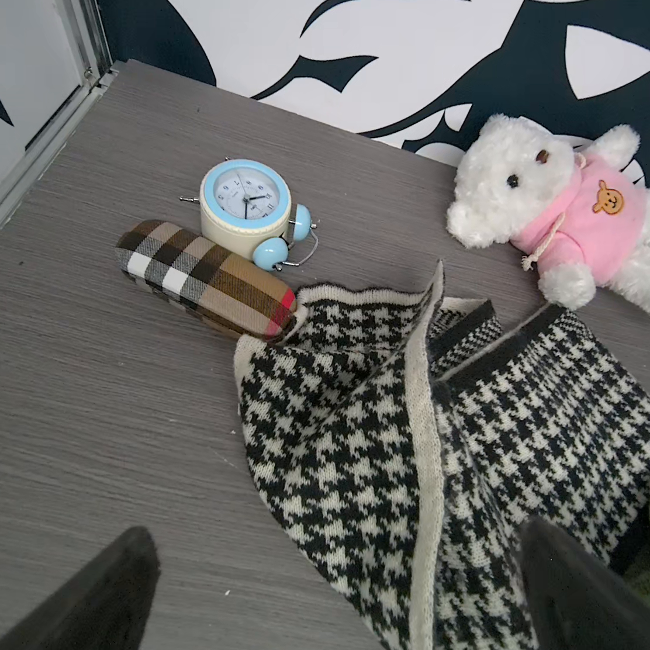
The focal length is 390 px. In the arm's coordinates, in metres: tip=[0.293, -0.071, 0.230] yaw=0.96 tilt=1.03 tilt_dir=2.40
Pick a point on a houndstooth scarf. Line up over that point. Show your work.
Houndstooth scarf: at (369, 444)
Where the gripper would land: (263, 573)
Gap right in the image ~ 0.061 m
Gap up in the image ~ 0.071 m
Image right, in the arm's axes = (cos(yaw), sin(yaw)) = (cos(0.96), sin(0.96)) = (0.574, 0.819)
Image up, in the arm's axes = (-sin(yaw), cos(yaw)) = (-0.819, 0.574)
Move = gap right * image right + gap up * image up = 0.061 * (0.574, 0.819) + 0.071 * (-0.819, 0.574) = (-0.023, 0.091) m
Target = tip + move = (0.293, -0.071) + (-0.023, 0.091) = (0.270, 0.020) m
Distance to move = sqrt((-0.023)**2 + 0.091**2) = 0.094 m
Lined up already (within 0.02 m)? 0.094 >= 0.02, so no
